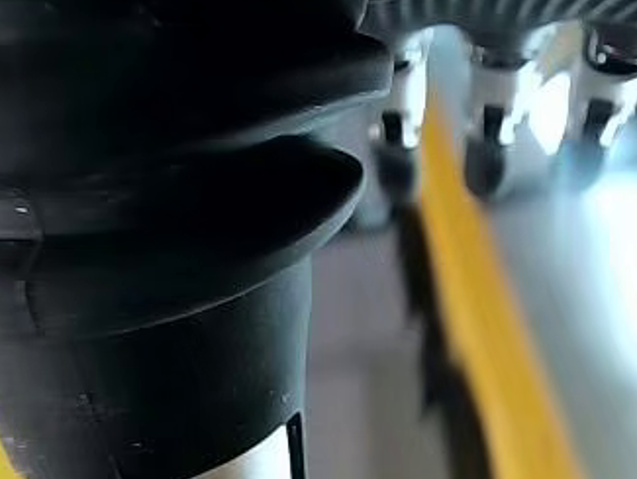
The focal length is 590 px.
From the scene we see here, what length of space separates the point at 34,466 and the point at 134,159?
3.5cm

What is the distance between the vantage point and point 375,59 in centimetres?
6.7

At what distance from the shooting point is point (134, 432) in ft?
0.208

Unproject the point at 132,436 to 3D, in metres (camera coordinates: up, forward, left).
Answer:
(-0.020, 0.064, 0.019)

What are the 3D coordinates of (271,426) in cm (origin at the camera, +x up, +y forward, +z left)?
(-2.2, 7.0, 0.5)

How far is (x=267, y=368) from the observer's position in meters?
0.067

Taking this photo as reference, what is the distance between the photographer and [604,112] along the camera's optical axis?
146mm

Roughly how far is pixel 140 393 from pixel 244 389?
0.42 inches

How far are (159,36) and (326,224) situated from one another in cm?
2.4

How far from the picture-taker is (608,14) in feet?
0.303

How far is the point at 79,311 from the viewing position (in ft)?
0.184

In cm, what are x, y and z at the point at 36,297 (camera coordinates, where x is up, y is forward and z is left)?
(-0.5, 5.6, 2.4)

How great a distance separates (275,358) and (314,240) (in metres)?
0.015

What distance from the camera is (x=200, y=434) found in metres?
0.066

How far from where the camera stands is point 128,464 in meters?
0.064

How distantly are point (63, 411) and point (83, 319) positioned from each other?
0.011 metres

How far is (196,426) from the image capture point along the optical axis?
6.6 cm
